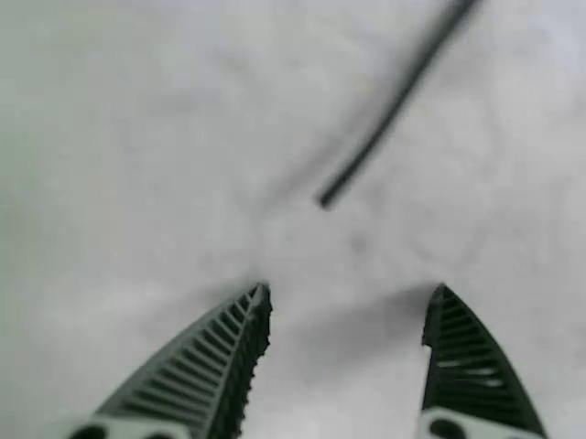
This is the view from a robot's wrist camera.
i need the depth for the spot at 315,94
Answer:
0.116 meters
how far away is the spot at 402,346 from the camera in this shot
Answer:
0.131 meters
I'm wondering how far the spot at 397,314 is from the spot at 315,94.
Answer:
0.071 meters
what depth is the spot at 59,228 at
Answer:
0.129 meters
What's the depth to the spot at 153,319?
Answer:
0.133 meters
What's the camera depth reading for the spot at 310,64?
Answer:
0.115 meters
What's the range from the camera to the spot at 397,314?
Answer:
0.130 meters
